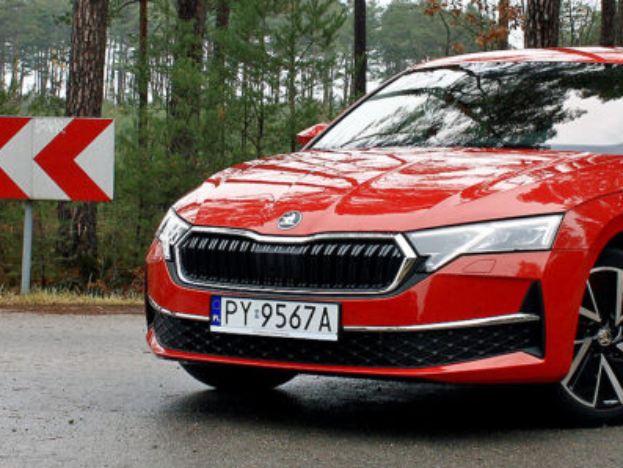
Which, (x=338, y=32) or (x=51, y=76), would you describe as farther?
(x=51, y=76)

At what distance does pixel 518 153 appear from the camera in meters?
6.36

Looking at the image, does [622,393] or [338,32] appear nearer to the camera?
[622,393]

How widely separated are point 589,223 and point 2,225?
13.3 m

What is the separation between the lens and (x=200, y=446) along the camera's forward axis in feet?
17.7

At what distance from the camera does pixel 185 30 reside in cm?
1611

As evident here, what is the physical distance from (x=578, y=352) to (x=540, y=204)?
0.68 meters

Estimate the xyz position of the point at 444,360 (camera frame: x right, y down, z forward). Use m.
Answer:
(0.53, 0.51, 5.42)

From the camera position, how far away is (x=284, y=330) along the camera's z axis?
558 cm

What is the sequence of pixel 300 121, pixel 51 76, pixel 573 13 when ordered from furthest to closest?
pixel 573 13
pixel 51 76
pixel 300 121

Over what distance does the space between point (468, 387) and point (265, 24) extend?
30.7 feet

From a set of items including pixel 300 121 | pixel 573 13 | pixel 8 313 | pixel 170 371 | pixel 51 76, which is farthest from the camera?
pixel 573 13

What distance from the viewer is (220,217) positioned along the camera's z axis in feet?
19.4

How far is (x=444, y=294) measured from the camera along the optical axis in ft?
17.7

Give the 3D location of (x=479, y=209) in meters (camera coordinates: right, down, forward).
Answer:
(0.69, -0.10, 5.54)

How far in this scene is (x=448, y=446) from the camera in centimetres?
545

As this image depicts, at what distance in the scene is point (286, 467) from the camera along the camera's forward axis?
16.5 ft

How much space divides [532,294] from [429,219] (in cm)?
51

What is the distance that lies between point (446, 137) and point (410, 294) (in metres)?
1.62

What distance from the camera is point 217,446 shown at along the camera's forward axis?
5386 millimetres

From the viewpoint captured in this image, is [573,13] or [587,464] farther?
[573,13]

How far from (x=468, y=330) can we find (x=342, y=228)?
0.66m

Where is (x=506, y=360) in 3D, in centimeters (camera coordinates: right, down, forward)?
(78, 51, 544)
